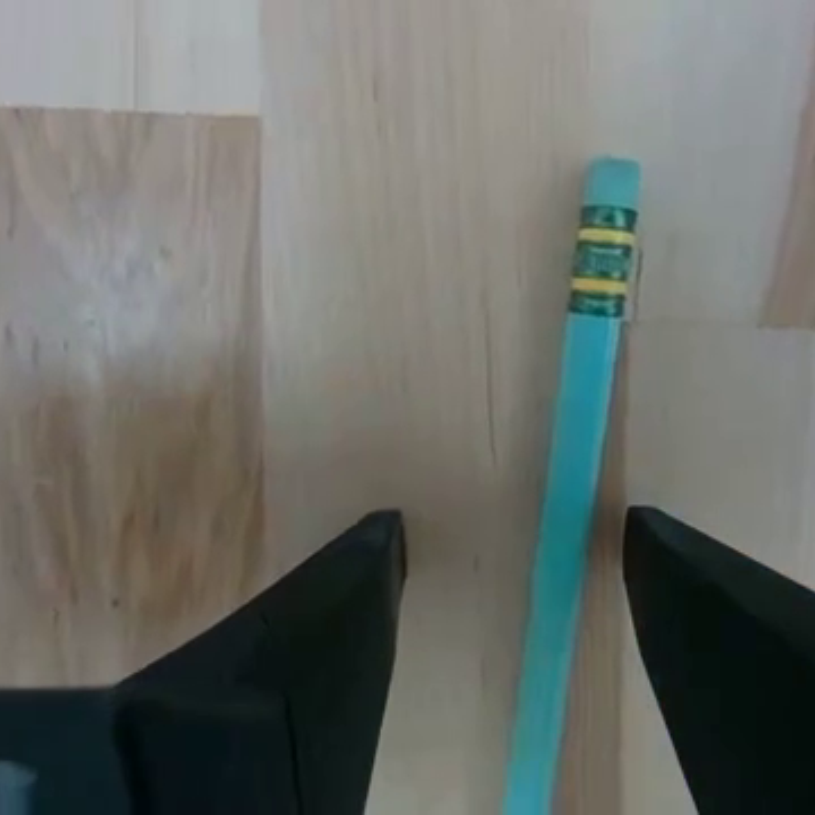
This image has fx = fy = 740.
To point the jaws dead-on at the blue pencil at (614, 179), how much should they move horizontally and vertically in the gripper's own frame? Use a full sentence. Pointing the fingers straight at the blue pencil at (614, 179) calls for a shift of 1.1 cm to the right and 5.2 cm up.
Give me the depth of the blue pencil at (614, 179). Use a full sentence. From the viewpoint of this photo, the blue pencil at (614, 179) is 8.8 cm away.
